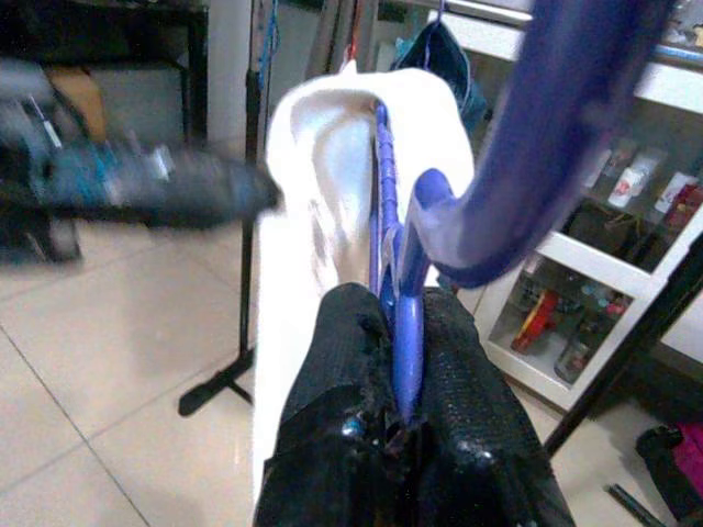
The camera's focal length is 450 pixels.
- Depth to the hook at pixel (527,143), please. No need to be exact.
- 2 in
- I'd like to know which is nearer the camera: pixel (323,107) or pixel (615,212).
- pixel (323,107)
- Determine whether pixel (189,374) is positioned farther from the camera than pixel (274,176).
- yes
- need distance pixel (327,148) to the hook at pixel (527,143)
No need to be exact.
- 5 in
